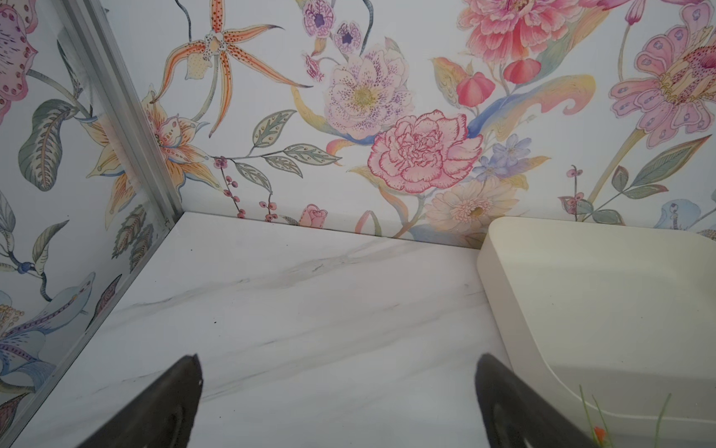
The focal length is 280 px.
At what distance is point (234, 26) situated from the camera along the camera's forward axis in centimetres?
32.6

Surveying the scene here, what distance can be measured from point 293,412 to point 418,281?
243 millimetres

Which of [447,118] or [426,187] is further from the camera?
[426,187]

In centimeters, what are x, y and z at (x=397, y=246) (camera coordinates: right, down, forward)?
(6.7, 3.6, 49.8)

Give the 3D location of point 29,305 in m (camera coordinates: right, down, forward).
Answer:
(-0.394, 0.091, 0.313)

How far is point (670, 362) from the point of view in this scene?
1.310 ft

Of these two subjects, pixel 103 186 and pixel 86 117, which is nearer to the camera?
pixel 86 117

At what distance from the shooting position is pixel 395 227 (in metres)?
0.518

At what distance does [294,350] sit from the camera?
359 millimetres

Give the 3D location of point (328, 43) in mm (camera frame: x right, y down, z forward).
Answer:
(-37, -206, 333)

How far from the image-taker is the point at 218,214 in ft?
1.738

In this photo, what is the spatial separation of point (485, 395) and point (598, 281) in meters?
0.511

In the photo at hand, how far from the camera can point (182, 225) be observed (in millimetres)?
481

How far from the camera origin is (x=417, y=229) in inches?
20.39

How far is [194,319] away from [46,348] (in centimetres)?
18.4

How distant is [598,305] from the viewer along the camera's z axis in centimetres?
44.8

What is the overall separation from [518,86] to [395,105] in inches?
5.84

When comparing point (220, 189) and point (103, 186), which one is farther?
point (220, 189)

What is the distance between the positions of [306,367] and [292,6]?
1.315 feet

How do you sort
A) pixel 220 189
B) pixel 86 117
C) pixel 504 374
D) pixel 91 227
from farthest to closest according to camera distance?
pixel 220 189 → pixel 91 227 → pixel 86 117 → pixel 504 374

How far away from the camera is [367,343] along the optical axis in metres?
0.375

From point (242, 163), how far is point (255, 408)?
32.8 centimetres

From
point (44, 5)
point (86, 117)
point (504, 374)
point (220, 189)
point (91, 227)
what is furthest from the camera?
point (220, 189)
